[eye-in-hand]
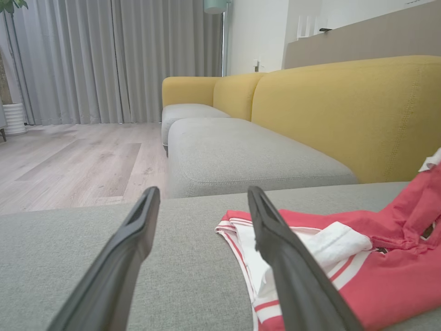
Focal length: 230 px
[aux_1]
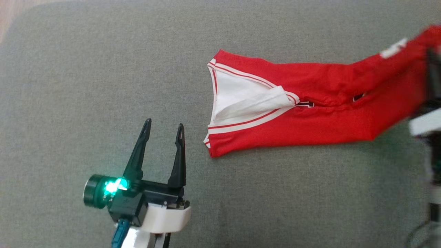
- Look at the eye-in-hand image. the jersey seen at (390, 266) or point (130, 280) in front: Point (130, 280)
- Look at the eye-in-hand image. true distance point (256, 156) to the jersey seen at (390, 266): 49.8cm
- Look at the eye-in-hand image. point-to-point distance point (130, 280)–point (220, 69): 367.7cm
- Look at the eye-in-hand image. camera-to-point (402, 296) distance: 20.0cm
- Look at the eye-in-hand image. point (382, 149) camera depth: 68.5cm
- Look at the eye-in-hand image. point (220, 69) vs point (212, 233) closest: Point (212, 233)
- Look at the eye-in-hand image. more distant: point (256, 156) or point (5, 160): Point (5, 160)
